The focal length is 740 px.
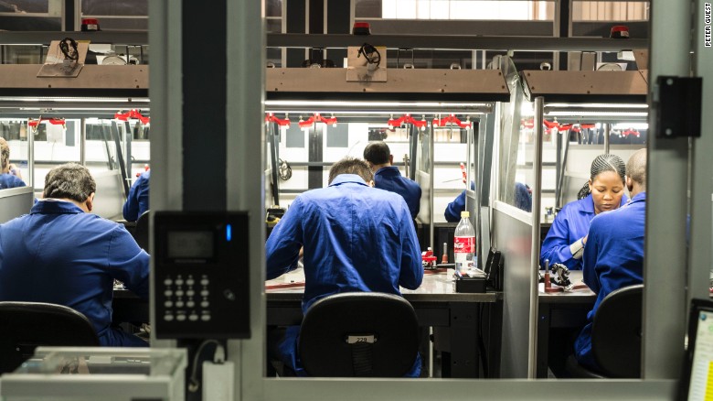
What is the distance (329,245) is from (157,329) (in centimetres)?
154

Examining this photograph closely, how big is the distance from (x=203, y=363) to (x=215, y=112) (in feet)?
1.44

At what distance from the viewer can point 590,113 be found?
3514 mm

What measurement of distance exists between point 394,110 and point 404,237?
1.04m

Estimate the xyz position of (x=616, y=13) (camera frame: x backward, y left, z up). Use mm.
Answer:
(-6598, -2332, 1676)

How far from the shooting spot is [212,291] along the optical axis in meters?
1.23

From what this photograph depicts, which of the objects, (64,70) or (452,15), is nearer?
(64,70)

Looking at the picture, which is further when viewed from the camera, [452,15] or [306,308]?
[452,15]

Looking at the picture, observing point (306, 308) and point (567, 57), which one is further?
point (567, 57)

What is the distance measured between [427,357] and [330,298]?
2.17 metres

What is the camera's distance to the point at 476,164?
4090 millimetres

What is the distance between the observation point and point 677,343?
1.33 meters

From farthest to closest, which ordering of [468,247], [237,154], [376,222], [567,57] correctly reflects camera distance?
[567,57] → [468,247] → [376,222] → [237,154]

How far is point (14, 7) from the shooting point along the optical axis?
6262mm

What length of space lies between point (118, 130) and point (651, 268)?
6.48m

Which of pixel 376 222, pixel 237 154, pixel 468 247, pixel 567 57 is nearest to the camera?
pixel 237 154

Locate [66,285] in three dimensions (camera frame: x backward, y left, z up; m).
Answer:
(-2.65, 1.04, -0.30)

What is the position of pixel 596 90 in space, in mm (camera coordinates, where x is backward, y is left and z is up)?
(-3076, -1003, 461)

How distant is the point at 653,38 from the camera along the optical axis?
132 cm

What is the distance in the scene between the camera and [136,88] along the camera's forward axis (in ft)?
10.6

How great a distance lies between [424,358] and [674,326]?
10.4ft

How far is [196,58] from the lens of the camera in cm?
128

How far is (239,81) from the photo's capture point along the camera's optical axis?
1277mm
